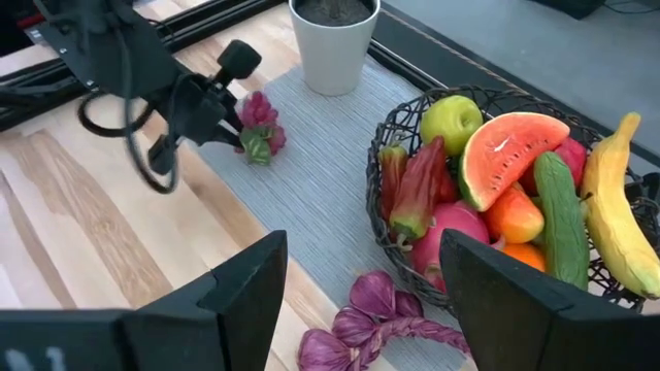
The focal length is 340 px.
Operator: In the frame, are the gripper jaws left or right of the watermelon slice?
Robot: Left
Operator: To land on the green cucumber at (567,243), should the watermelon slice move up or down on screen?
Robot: Down
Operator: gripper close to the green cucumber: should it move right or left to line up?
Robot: Right
